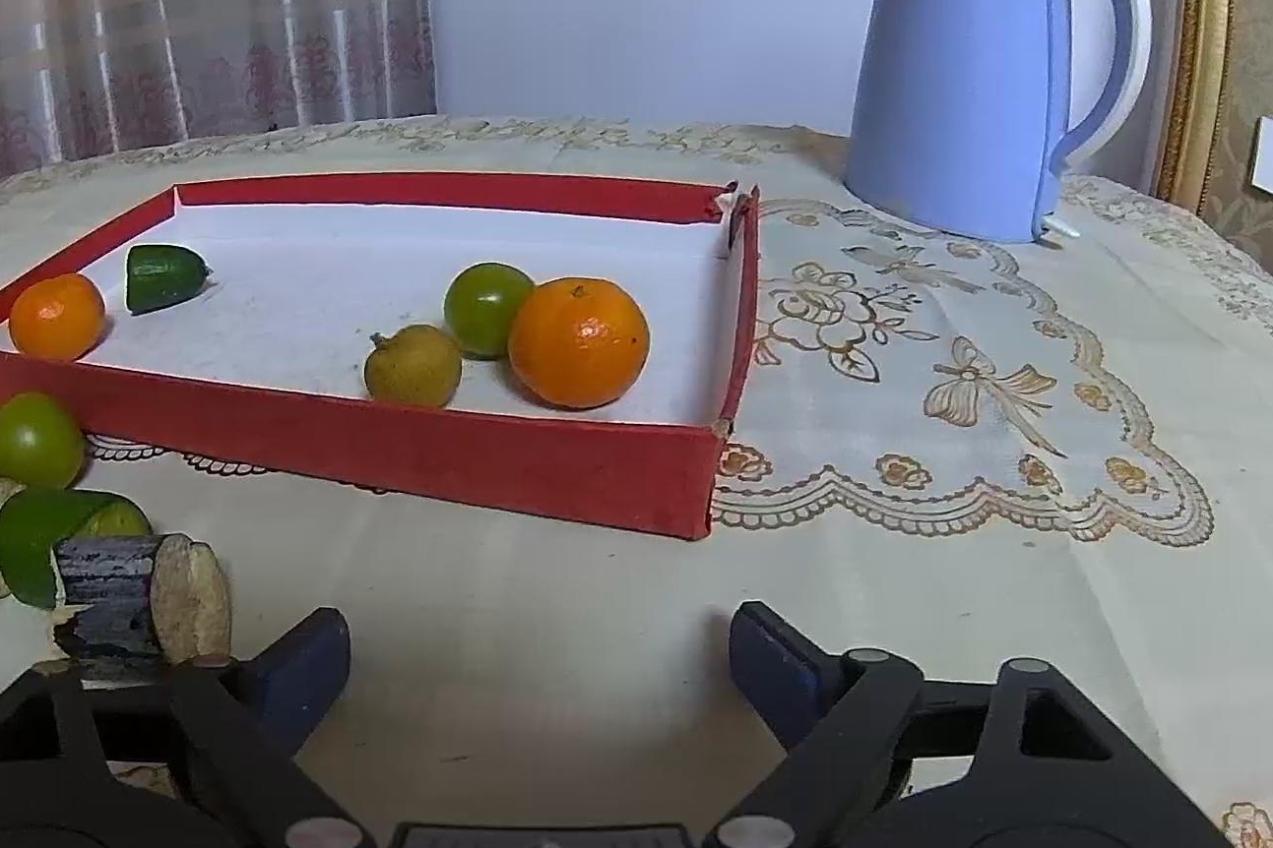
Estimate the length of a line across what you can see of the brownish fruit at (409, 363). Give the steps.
Actual size ~ 2.9 cm
Edge pixels: (368, 357), (461, 372)
Apparent size = sqrt((461 - 368)**2 + (372 - 357)**2) = 94 px
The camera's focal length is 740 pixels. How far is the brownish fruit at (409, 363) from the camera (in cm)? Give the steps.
Depth = focal length * actual size / apparent size = 740 * 2.9 / 94 = 22.8 cm
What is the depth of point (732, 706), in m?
0.15
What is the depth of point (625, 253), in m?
0.33
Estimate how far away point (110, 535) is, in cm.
14.6
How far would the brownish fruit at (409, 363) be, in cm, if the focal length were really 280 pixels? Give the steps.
Depth = focal length * actual size / apparent size = 280 * 2.9 / 94 = 8.6 cm
